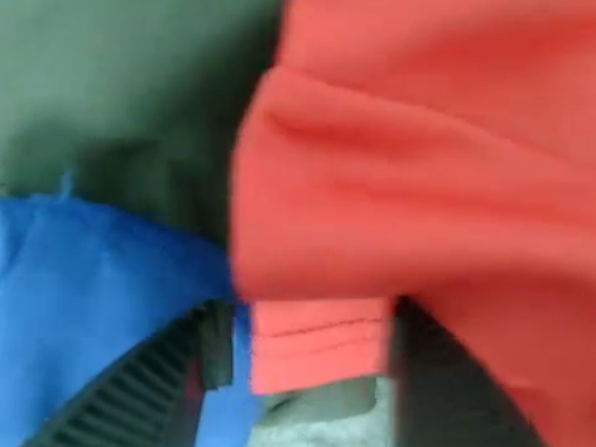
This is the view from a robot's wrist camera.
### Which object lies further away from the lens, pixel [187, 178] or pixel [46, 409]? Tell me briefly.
For pixel [187, 178] versus pixel [46, 409], the deeper object is pixel [187, 178].

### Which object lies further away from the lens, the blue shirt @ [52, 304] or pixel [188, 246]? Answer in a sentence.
For the blue shirt @ [52, 304] versus pixel [188, 246], the deeper object is pixel [188, 246].

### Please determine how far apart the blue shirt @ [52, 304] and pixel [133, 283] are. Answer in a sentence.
Pixel [133, 283] lies at a distance from the blue shirt @ [52, 304] of about 17 millimeters.

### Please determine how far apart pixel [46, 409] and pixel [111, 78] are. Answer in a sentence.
Measured point to point, pixel [46, 409] and pixel [111, 78] are 67 millimeters apart.

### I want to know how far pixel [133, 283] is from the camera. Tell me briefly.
Pixel [133, 283] has a depth from the camera of 117 millimeters.

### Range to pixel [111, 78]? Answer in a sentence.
As far as I can tell, pixel [111, 78] is 118 millimeters from the camera.

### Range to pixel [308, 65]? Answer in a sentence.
As far as I can tell, pixel [308, 65] is 123 millimeters from the camera.

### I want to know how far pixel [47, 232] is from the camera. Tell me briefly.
The camera is separated from pixel [47, 232] by 106 millimeters.

